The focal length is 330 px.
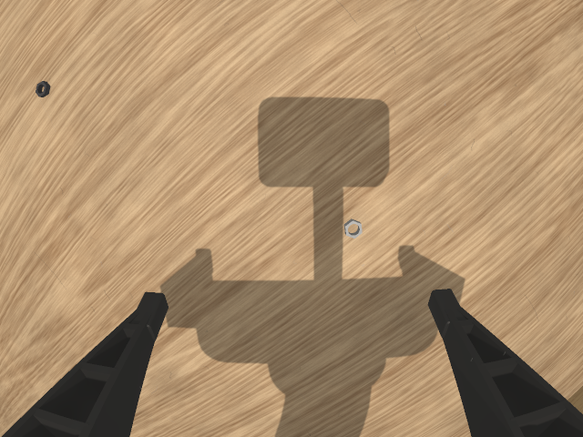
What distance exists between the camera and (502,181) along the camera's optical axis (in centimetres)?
19.0

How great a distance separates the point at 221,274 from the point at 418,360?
156mm

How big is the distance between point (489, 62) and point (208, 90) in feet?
0.578

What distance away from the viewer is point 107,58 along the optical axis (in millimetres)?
171

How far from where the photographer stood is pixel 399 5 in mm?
165

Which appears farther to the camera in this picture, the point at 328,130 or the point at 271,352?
the point at 271,352

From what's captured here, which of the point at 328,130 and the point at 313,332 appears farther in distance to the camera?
the point at 313,332

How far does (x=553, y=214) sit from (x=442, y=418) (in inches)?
7.75

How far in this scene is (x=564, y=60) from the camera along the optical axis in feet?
0.552

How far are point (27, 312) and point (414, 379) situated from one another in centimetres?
32.2

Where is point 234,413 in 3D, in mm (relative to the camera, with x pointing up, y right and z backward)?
(-156, -46, -233)

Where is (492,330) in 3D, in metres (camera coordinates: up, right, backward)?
(-0.088, 0.156, -0.218)

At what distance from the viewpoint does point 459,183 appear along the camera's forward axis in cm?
19.1

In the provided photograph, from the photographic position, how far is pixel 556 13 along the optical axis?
0.159 m

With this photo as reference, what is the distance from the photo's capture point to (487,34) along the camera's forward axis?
0.167 m

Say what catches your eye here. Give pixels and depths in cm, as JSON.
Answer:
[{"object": "nut", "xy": [357, 232], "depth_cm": 19.4}]

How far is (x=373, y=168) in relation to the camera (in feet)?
0.619
